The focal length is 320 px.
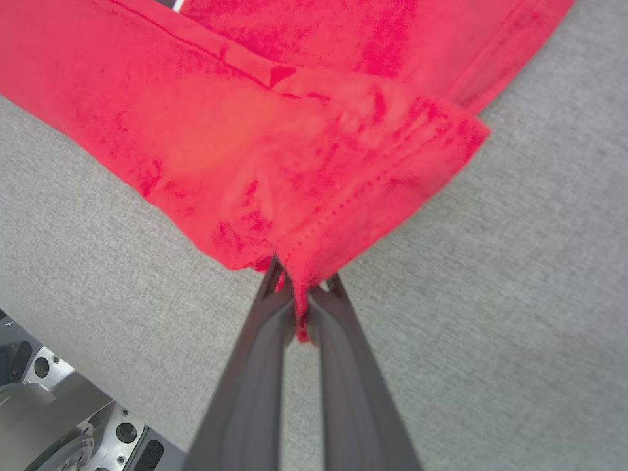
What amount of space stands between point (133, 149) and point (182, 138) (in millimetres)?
26

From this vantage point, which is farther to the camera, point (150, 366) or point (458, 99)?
point (150, 366)

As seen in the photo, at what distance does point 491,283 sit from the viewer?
0.443 feet

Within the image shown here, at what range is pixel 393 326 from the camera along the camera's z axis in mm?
141

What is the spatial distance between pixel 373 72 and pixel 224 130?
0.067 m

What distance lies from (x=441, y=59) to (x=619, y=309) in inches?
4.88

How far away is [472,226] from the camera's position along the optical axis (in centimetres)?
13.4

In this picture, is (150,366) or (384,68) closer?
(384,68)

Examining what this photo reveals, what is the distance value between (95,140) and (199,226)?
70 mm

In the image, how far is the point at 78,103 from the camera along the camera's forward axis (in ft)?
0.484

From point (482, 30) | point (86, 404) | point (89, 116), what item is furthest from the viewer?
point (86, 404)

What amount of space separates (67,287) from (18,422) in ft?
0.874

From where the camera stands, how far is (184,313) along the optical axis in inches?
6.05

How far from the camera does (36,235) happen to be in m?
0.164

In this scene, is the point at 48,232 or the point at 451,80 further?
the point at 48,232

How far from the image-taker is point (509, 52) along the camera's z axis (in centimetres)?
12.7

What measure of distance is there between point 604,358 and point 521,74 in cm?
12.1

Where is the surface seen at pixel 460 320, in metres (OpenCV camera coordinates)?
(0.061, 0.036, 0.138)

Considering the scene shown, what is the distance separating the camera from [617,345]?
0.433ft

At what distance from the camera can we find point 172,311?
0.508 feet

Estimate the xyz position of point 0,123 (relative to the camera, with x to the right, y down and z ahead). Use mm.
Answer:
(-171, -61, 160)

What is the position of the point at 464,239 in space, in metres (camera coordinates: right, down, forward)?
(0.062, 0.001, 0.135)

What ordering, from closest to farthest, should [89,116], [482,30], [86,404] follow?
[482,30], [89,116], [86,404]
